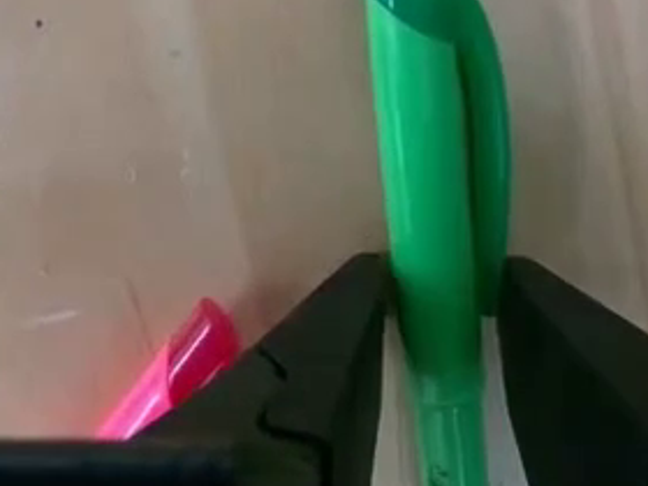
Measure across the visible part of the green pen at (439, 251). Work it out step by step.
Real size ≈ 1.6 cm
Opposite edges: (389, 256), (505, 245)
Apparent size = √((505 − 389)² + (256 − 245)²) = 117 px
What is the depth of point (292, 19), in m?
0.10
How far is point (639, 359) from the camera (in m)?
0.07
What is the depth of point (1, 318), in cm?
10.1
